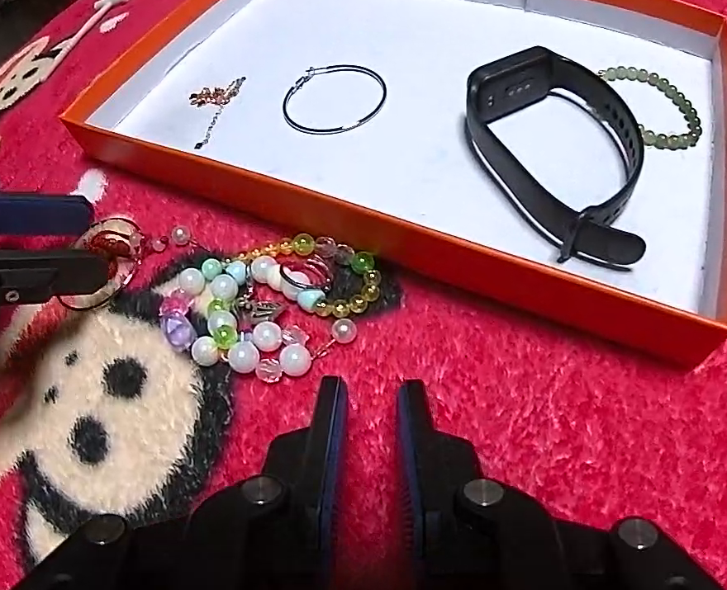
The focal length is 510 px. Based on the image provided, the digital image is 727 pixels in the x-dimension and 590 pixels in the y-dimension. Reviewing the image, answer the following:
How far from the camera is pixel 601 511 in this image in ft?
0.40

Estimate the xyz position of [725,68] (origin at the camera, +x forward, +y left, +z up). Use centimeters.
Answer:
(17.6, -17.1, 10.3)

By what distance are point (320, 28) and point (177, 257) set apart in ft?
0.54

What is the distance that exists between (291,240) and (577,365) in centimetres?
10.9

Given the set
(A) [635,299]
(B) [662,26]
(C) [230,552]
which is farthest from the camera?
(B) [662,26]

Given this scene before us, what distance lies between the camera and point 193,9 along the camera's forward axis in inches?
10.49

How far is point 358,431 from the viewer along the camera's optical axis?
0.15 m

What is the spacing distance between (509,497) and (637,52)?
23.9 centimetres

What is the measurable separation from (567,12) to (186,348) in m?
0.25

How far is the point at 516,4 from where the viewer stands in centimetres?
24.5

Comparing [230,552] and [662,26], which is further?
[662,26]

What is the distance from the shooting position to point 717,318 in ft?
0.41

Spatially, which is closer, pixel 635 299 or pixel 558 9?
pixel 635 299

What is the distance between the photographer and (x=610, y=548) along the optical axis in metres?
0.07

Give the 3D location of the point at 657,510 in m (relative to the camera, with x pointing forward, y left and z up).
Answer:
(0.119, -0.083, -0.063)

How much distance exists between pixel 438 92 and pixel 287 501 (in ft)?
0.64

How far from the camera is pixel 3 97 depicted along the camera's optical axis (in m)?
0.34

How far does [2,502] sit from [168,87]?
234 millimetres

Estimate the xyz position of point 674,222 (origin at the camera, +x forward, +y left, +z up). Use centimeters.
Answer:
(16.4, -11.7, 2.5)

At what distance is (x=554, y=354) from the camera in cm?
15.1

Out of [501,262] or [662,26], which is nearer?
[501,262]

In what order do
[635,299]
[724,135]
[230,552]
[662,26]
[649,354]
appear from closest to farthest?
[230,552], [635,299], [649,354], [724,135], [662,26]

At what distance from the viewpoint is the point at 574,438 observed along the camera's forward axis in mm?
136
